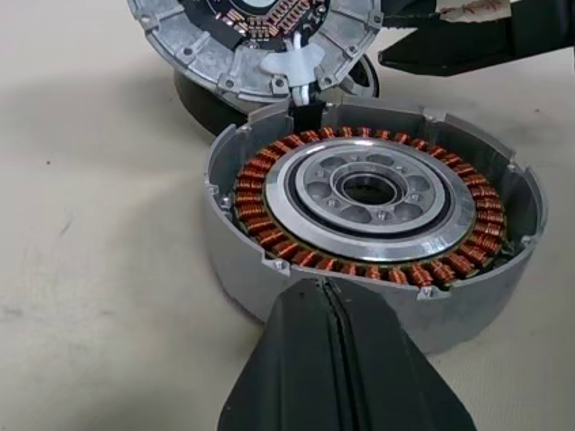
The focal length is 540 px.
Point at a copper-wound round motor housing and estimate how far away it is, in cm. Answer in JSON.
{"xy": [400, 200], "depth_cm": 14.9}
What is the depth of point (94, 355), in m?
0.142
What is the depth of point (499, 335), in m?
0.137
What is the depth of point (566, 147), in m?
0.187
